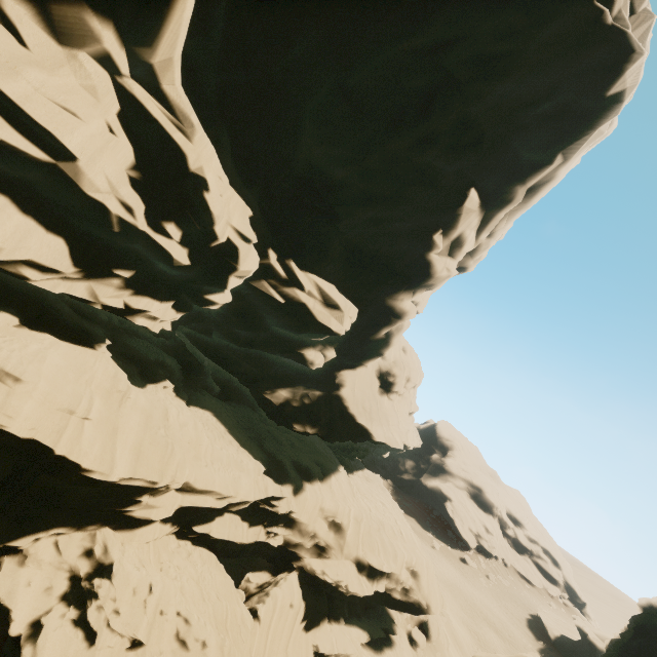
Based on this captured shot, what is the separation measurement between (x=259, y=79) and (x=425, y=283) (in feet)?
49.3

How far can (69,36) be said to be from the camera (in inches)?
274

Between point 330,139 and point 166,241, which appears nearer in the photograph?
point 166,241

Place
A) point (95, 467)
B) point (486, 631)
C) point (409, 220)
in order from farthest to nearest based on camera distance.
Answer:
point (486, 631)
point (409, 220)
point (95, 467)

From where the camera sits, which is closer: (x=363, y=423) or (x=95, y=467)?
(x=95, y=467)

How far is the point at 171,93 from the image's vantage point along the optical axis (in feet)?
29.9

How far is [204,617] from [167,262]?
43.2 ft

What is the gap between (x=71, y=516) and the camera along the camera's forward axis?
39.0ft

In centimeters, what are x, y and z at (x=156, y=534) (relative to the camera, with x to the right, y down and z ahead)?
(-724, 866, 1383)

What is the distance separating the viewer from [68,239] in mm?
9164

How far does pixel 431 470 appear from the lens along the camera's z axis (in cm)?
7575

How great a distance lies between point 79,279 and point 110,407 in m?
4.65

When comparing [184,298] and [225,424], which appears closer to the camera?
[184,298]

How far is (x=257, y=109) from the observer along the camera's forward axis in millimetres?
14195

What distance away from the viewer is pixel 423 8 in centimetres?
1379

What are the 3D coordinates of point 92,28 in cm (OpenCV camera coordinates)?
(-496, -632, 691)

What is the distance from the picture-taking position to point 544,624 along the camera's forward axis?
1761 inches

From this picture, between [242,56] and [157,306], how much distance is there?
965cm

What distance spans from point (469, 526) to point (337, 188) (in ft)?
219

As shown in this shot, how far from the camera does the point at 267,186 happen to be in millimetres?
16969

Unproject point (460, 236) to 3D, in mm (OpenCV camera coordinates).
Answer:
(8828, -6149, 21984)

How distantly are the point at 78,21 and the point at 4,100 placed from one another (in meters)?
2.27

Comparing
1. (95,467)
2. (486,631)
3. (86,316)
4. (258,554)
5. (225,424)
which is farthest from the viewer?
(486,631)
